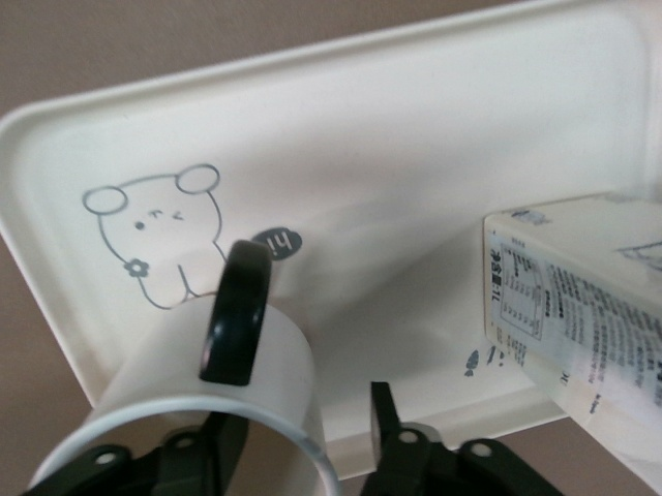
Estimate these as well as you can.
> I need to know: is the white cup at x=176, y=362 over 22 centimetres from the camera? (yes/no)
no
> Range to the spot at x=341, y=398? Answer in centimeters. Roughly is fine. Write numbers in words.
twenty-two centimetres
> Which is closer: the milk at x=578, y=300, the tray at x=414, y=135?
the milk
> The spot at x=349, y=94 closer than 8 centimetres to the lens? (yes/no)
no
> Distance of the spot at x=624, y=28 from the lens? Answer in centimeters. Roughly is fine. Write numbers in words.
eighteen centimetres
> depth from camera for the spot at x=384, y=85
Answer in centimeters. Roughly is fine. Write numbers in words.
eighteen centimetres
